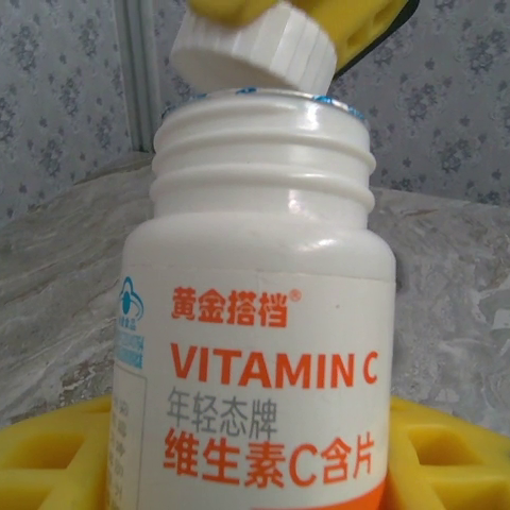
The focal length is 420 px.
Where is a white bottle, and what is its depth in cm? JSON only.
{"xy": [255, 319], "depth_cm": 5.1}
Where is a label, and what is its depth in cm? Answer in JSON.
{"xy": [253, 383], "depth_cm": 5.0}
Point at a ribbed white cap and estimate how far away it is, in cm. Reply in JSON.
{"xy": [284, 50], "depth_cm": 9.3}
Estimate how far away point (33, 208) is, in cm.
51.5
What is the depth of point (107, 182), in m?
0.557
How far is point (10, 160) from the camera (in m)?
0.479
